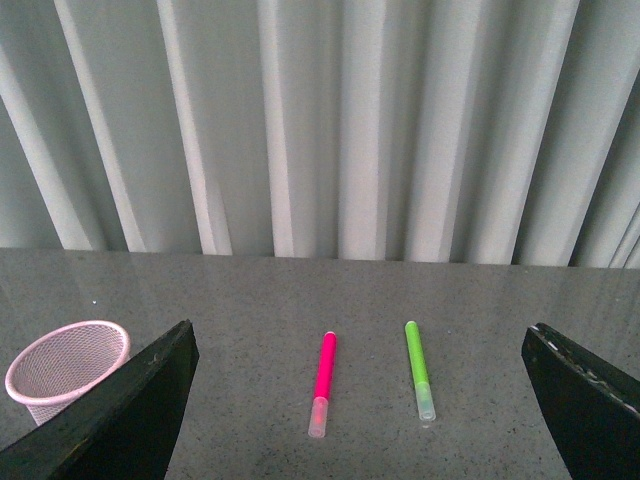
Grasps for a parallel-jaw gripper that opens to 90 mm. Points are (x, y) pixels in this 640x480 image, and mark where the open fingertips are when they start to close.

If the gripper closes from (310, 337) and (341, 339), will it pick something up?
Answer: No

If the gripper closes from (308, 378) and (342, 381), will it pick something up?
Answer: Yes

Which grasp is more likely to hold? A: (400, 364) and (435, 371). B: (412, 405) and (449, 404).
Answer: A

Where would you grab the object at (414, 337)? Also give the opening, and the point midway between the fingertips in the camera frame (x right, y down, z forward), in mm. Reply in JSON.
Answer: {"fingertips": [[400, 367], [434, 368]], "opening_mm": 37, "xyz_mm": [108, 138, 444]}

